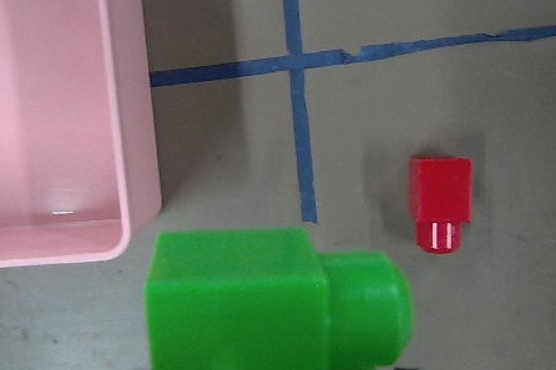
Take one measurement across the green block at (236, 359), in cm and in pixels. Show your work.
Actual size ≈ 5.4 cm
Edge pixels: (152, 359), (394, 359)
Size in the image = 394 - 152 = 242 px
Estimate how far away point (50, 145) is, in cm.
39.3
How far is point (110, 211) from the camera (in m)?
0.391
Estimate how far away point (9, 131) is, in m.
0.396
